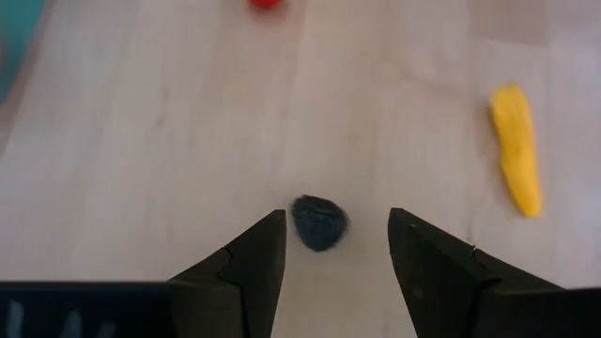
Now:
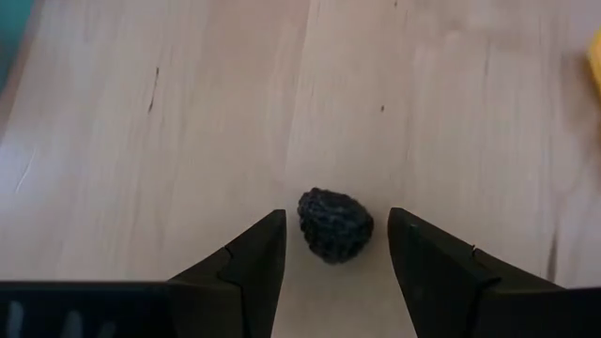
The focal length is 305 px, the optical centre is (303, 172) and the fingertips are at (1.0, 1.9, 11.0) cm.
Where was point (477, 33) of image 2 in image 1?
[424, 82]
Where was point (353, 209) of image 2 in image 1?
[335, 211]
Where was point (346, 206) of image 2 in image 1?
[331, 208]
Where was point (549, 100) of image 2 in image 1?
[468, 135]
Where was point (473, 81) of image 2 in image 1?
[420, 118]
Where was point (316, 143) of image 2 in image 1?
[302, 158]
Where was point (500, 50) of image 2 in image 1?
[439, 96]
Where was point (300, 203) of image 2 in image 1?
[294, 206]
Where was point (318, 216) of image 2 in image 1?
[308, 216]
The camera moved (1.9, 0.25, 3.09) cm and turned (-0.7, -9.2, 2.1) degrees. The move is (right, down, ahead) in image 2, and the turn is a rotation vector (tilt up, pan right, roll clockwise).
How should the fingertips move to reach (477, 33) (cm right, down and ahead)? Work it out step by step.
In image 1: (424, 82)
Lens distortion: small
Without the rotation = (424, 82) rotated by (0.7, 9.2, -2.1) degrees = (482, 65)
Parallax in y = 65 − 33 = 32 px
Pixels from centre = 65 − 172 = -107 px
Depth = (focal length × move down − pixels from centre × move ahead) ÷ parallax = (305 × 0.25 − (-107) × 3.09) ÷ 32 = (76.25 − (-330.63)) ÷ 32 = 406.88 ÷ 32 = 12.7 cm
Right of the camera = (x − centre x) × depth ÷ focal length = (477 − 303) × 12.7 ÷ 305 = 7.2 cm
Down from the camera = (y − centre y) × depth ÷ focal length = (33 − 172) × 12.7 ÷ 305 = -5.8 cm
From the fingertips = (right, down, depth) − fingertips = (7.2, -5.8, 12.7) − (1.0, 1.9, 11.0) = (6.2, -7.7, 1.7) cm
Between the fingers? no
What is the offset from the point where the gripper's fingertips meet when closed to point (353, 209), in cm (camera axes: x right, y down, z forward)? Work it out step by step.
In image 1: (335, 211)
Lens distortion: small
Without the rotation = (335, 211) rotated by (0.7, 9.2, -2.1) degrees = (387, 206)
Parallax in x = 387 − 353 = 34 px
Pixels from centre = 387 − 303 = 84 px
Depth = (focal length × move right − pixels from centre × move ahead) ÷ parallax = (305 × 1.9 − 84 × 3.09) ÷ 34 = (579.5 − 259.56) ÷ 34 = 319.94 ÷ 34 = 9.4 cm
Right of the camera = (x − centre x) × depth ÷ focal length = (353 − 303) × 9.4 ÷ 305 = 1.5 cm
Down from the camera = (y − centre y) × depth ÷ focal length = (209 − 172) × 9.4 ÷ 305 = 1.1 cm
From the fingertips = (right, down, depth) − fingertips = (1.5, 1.1, 9.4) − (1.0, 1.9, 11.0) = (0.5, -0.8, -1.6) cm
Between the fingers? maybe
